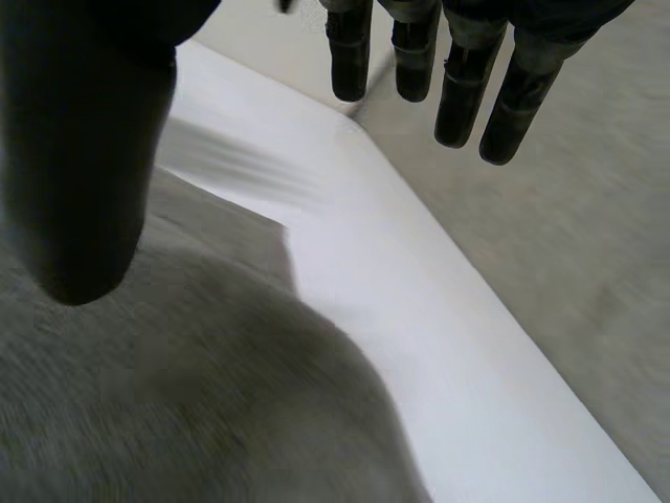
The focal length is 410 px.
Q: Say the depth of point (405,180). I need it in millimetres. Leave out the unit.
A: 783
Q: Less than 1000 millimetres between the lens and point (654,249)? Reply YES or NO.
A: YES
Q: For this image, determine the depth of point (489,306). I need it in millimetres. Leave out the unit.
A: 588
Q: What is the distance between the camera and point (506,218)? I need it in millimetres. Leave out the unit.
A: 637
